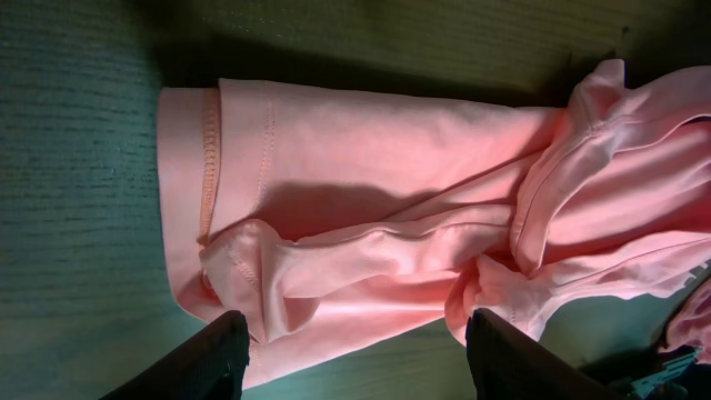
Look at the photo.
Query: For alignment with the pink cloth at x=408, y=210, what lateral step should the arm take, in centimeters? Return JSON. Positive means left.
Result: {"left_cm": -2.6}
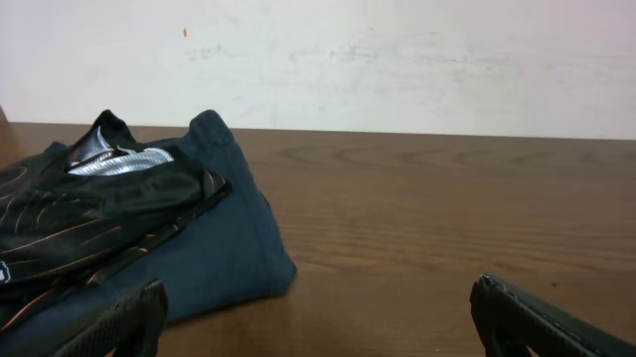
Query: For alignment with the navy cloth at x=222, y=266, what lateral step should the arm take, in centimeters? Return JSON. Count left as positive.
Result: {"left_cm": 7.7}
